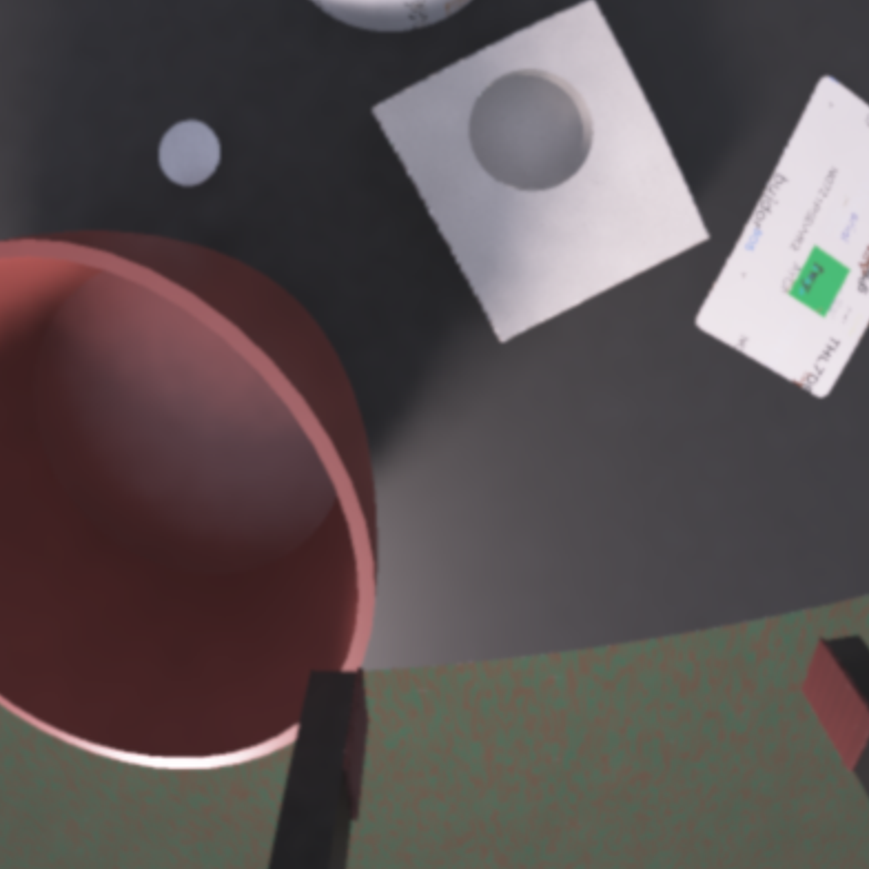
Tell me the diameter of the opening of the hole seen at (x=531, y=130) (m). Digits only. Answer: 0.029
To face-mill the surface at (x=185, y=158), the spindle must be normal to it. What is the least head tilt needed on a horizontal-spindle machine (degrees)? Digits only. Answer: 90
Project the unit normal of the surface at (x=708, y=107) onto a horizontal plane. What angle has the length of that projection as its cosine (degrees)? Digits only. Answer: 90
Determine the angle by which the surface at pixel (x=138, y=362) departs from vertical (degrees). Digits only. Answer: 90
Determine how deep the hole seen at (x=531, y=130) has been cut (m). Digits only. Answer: 0.014
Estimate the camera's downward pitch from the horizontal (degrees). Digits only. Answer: 66
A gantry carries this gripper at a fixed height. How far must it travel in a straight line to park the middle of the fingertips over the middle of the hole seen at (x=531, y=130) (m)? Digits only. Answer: 0.081
